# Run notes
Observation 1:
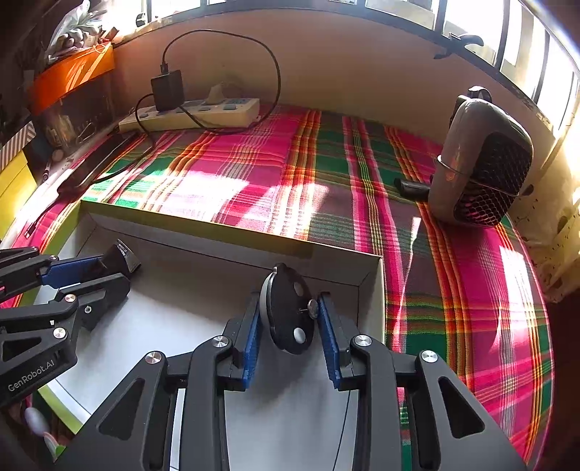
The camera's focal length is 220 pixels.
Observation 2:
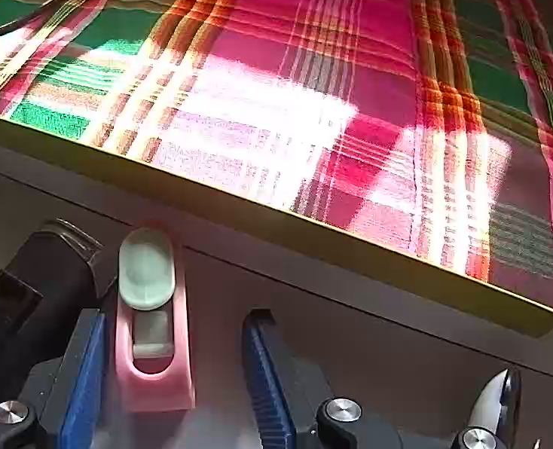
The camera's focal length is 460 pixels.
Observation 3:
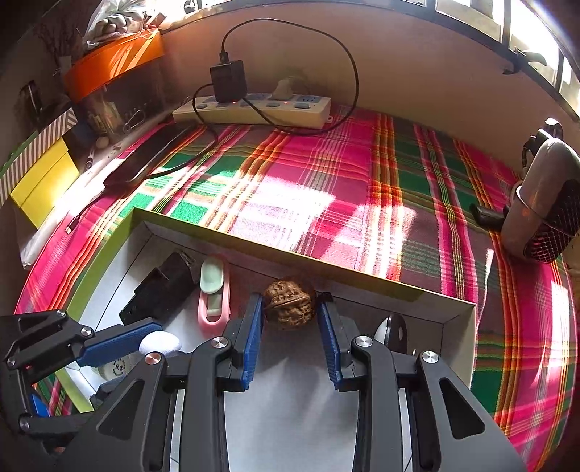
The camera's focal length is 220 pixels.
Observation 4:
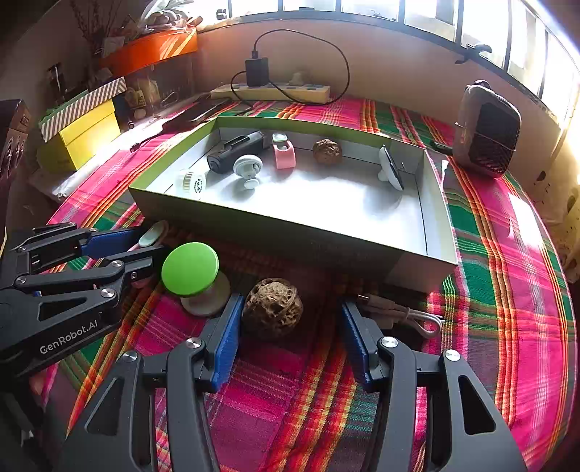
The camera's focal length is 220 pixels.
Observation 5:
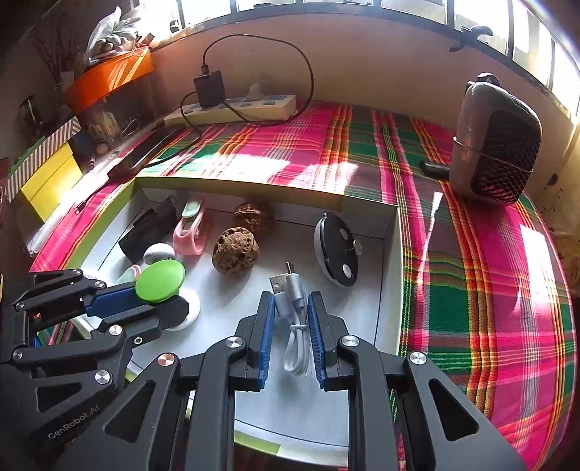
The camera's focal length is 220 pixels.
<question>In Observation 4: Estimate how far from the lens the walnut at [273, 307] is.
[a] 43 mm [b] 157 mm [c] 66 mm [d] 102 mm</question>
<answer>d</answer>
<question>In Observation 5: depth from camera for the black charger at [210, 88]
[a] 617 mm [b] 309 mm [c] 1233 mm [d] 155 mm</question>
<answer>b</answer>
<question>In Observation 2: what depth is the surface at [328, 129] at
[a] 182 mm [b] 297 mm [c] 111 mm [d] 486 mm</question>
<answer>a</answer>
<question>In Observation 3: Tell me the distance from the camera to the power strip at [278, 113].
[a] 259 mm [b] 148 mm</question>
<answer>a</answer>
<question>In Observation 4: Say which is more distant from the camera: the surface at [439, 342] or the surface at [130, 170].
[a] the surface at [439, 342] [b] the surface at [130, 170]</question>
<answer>b</answer>
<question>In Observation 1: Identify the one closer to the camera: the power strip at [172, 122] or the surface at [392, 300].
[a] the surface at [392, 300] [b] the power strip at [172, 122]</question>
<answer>a</answer>
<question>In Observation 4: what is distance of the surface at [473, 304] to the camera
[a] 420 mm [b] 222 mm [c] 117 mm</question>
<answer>c</answer>
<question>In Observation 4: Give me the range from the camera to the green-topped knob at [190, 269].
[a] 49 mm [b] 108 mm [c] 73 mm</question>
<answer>b</answer>
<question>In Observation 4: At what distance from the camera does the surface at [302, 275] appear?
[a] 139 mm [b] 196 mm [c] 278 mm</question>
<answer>a</answer>
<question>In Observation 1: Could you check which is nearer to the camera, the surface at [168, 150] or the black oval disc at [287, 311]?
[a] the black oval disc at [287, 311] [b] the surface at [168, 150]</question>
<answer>a</answer>
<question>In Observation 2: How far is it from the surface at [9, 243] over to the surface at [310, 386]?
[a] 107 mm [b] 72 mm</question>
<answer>a</answer>
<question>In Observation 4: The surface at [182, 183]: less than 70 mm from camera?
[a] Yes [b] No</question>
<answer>b</answer>
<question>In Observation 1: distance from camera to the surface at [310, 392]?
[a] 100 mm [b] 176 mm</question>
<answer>a</answer>
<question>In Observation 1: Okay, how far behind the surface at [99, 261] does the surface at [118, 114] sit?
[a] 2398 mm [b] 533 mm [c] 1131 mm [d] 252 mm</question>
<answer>d</answer>
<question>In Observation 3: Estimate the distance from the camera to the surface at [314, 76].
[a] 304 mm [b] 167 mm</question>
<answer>a</answer>
